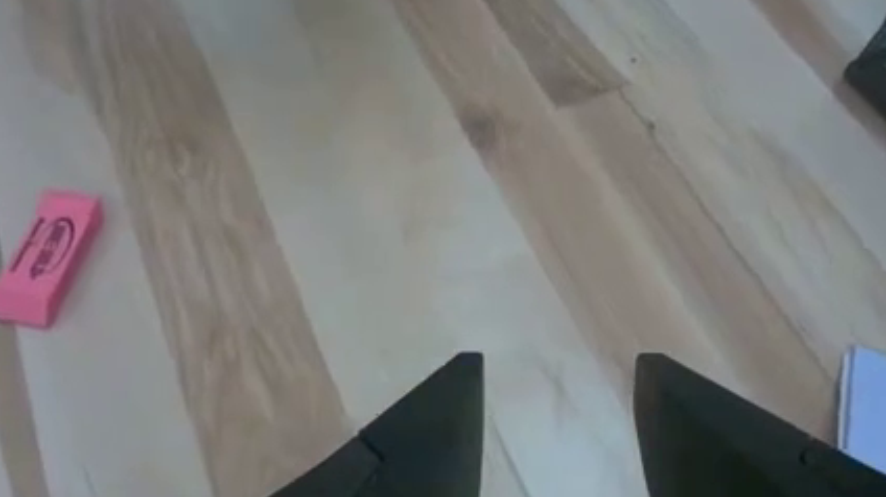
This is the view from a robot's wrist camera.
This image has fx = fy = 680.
how far is the hand from the eraser at the finger tips 8.2 inches.
